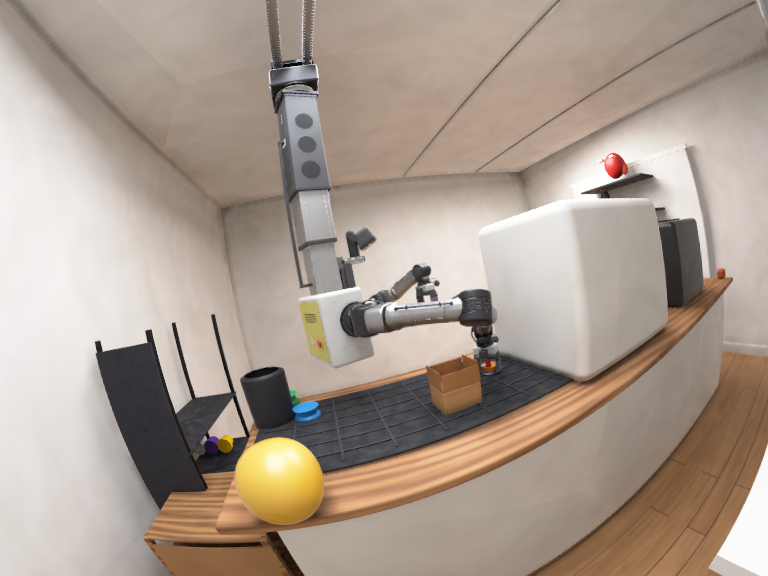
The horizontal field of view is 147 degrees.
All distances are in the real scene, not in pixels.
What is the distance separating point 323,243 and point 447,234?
3301mm

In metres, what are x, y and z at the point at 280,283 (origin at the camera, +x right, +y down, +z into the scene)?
(-1.328, -0.058, 3.682)

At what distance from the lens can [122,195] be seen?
124.6 cm

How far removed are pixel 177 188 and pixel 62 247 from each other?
161.4 centimetres

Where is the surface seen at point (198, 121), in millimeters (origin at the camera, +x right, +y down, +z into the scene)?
(-1298, -1165, 1584)

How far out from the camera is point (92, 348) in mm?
868

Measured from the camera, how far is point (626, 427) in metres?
0.83

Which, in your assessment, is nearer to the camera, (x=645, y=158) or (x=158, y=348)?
(x=158, y=348)

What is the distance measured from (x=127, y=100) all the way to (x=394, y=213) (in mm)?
3406

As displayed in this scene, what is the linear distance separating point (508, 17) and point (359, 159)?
2234 millimetres

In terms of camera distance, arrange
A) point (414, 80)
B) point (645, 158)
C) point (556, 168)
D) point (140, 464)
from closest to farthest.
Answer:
1. point (140, 464)
2. point (414, 80)
3. point (645, 158)
4. point (556, 168)

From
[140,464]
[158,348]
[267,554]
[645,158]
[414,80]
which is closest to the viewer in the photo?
[267,554]

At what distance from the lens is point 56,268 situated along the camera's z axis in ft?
2.26

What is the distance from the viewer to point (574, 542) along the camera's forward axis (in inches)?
31.69

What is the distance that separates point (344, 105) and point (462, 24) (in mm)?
1074

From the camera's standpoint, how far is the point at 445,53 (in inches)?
57.85

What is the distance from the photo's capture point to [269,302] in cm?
364.8

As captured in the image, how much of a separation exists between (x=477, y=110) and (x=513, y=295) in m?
2.05

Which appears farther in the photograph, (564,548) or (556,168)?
(556,168)

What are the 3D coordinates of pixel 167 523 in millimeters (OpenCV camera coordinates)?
(-848, 923, 686)

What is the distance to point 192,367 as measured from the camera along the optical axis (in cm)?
192.8

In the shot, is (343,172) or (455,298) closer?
(455,298)

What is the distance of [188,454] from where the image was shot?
37.05 inches
